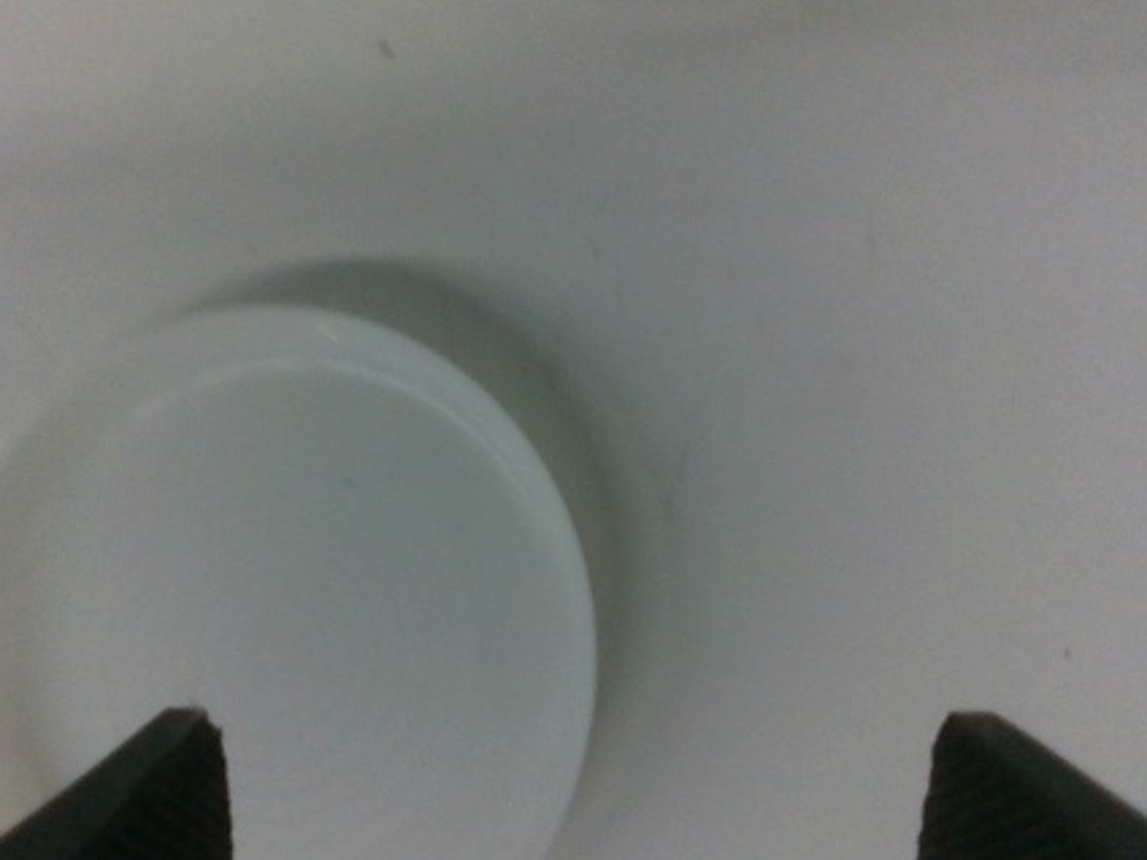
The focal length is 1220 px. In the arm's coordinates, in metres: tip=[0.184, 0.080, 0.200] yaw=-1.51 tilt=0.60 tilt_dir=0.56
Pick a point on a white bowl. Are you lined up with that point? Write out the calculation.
White bowl: pixel (279, 620)
Spot straight below the gripper: (781, 727)
Offset right in the image: about -0.129 m
Offset up in the image: about 0.026 m
Image right, in the arm's axes = (cos(yaw), sin(yaw)) = (cos(-1.51), sin(-1.51)) = (0.061, -0.998)
Image up, in the arm's axes = (-sin(yaw), cos(yaw)) = (0.998, 0.061)
Move = offset right * image right + offset up * image up = -0.129 * (0.061, -0.998) + 0.026 * (0.998, 0.061) = (0.018, 0.130) m
New position = tip + move = (0.184, 0.080) + (0.018, 0.130) = (0.202, 0.210) m
Distance to move = sqrt(0.018^2 + 0.130^2) = 0.131 m
Lined up (within 0.02 m)? 0.131 >= 0.02, so no
